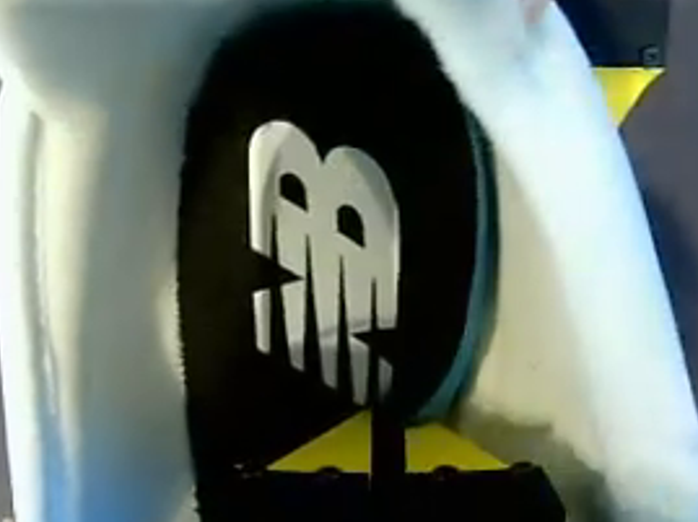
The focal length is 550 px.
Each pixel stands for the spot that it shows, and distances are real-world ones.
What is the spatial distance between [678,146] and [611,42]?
66mm

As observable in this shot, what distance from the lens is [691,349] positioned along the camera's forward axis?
0.416ft

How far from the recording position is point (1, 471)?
0.538 ft

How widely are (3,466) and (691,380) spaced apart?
0.745 ft

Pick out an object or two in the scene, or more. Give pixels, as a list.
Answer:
- black insole [330,242]
- shoe [84,214]

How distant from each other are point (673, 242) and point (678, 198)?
1.2 cm

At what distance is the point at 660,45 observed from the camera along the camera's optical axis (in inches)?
2.98

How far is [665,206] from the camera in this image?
0.415 ft

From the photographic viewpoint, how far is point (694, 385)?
12.7 cm

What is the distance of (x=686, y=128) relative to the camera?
0.12 metres

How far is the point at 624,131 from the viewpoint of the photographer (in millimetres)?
128

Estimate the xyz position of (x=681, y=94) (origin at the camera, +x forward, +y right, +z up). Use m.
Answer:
(0.124, 0.090, 0.043)

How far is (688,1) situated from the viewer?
0.12 metres

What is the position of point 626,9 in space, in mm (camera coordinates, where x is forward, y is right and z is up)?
(74, 45, 40)
